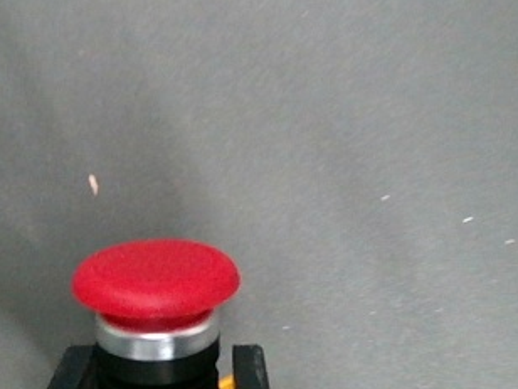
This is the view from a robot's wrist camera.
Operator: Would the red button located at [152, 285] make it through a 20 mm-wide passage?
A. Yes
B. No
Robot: B.
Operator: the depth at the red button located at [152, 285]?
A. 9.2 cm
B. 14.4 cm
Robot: B.
